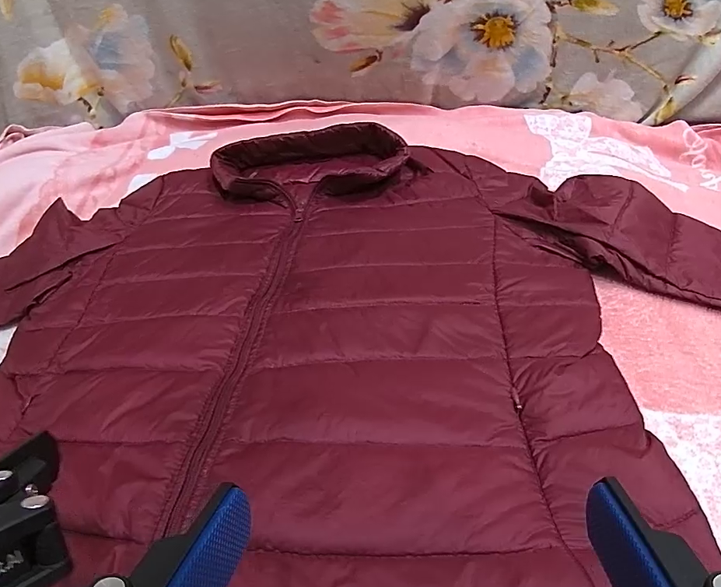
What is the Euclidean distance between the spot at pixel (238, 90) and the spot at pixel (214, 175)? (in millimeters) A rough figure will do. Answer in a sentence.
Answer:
The spot at pixel (238, 90) and the spot at pixel (214, 175) are 237mm apart.
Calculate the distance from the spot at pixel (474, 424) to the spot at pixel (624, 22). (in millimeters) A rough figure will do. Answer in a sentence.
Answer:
Measured in 3D, the distance from the spot at pixel (474, 424) to the spot at pixel (624, 22) is 692mm.
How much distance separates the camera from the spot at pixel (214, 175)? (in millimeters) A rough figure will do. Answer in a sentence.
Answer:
The spot at pixel (214, 175) lies at roughly 571mm from the camera.
